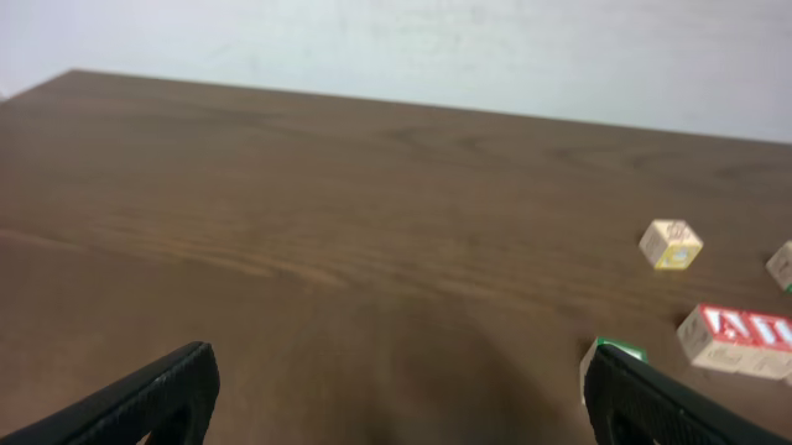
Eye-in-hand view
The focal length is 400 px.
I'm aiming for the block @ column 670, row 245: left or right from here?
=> right
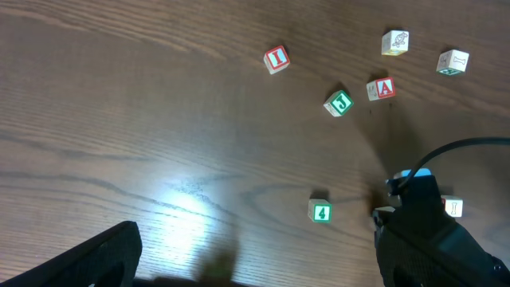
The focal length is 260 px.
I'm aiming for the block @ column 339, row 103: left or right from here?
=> right
